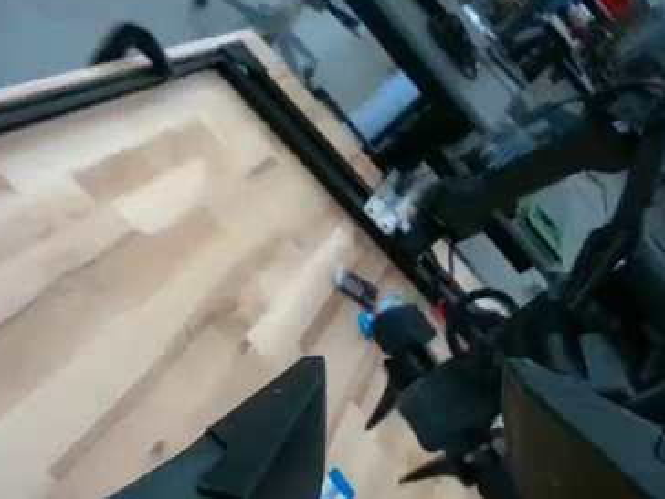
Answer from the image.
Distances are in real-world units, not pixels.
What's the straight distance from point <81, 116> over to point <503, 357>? The real-world distance between point <81, 116> and point <503, 357> is approximately 46.1 centimeters.
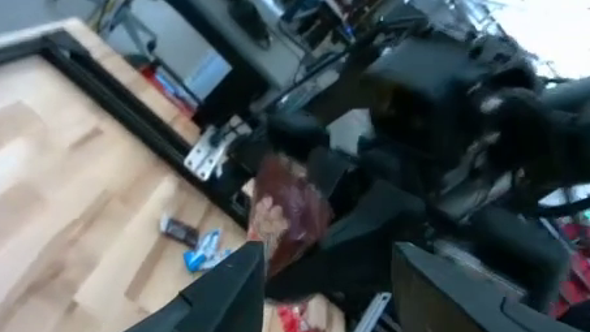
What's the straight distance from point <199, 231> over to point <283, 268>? The real-world distance between point <199, 231> and point <283, 268> is approximately 51.8 centimeters.
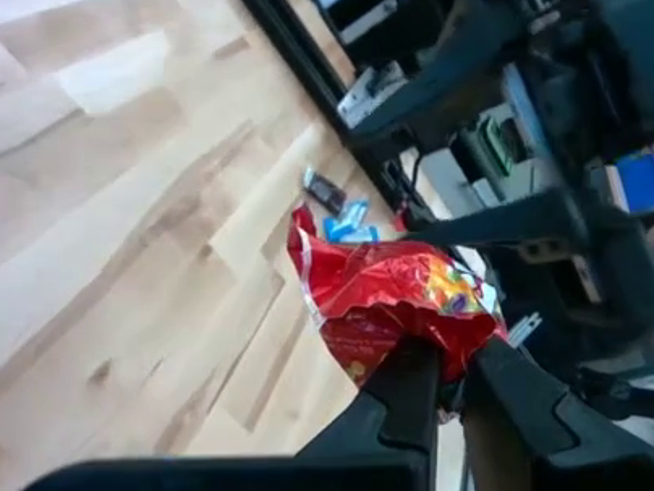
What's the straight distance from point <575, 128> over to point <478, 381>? The real-world distance between point <575, 128> and point <478, 381> is approximately 16.6 centimeters.
